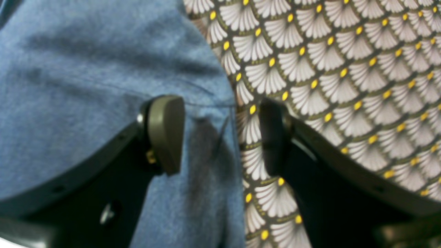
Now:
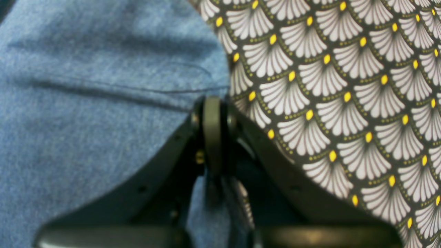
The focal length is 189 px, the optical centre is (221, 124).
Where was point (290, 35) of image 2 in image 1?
[286, 61]
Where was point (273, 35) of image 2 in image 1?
[272, 59]
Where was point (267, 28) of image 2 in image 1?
[267, 52]
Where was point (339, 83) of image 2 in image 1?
[321, 107]
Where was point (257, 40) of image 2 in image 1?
[257, 62]
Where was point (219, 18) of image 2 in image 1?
[227, 42]
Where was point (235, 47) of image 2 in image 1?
[238, 67]
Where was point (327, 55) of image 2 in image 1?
[314, 81]
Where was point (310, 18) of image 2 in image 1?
[303, 49]
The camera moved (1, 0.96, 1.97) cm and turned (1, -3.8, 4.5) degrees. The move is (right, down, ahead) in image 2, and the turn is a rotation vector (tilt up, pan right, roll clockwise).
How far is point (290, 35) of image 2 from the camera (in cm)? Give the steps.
Same point in image 1: (286, 61)
Lens distortion: small
Corrected for the turn = (286, 61) rotated by (-1, 3.8, -4.5) degrees = (295, 58)
Parallax in y = 58 − 35 = 23 px
Pixels from centre = 58 − 124 = -66 px
Depth = (focal length × move down − pixels from centre × move ahead) / parallax = (189 × 0.96 − (-66) × 1.97) / 23 = (181.44 − (-130.02)) / 23 = 311.46 / 23 = 13.5 cm
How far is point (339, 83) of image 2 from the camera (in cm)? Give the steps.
Same point in image 1: (321, 107)
Lens distortion: small
Corrected for the turn = (321, 107) rotated by (-1, 3.8, -4.5) degrees = (336, 101)
Parallax in y = 101 − 83 = 18 px
Pixels from centre = 101 − 124 = -23 px
Depth = (focal length × move down − pixels from centre × move ahead) / parallax = (189 × 0.96 − (-23) × 1.97) / 18 = (181.44 − (-45.31)) / 18 = 226.75 / 18 = 12.6 cm
